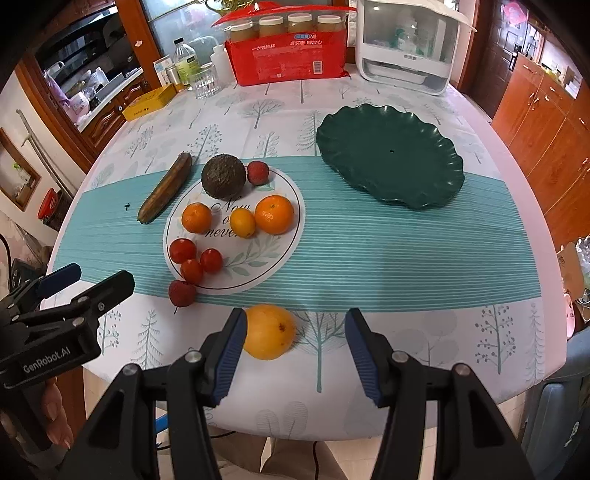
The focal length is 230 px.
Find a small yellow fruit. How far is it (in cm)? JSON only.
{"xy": [242, 222], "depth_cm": 25.0}
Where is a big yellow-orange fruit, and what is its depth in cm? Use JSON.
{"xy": [271, 325], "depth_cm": 18.2}
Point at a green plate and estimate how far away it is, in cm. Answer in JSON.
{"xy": [384, 150], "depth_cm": 30.6}
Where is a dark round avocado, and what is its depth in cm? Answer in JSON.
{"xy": [224, 172], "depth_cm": 25.3}
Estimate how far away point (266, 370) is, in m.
0.207
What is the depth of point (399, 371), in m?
0.067
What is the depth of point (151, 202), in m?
0.281
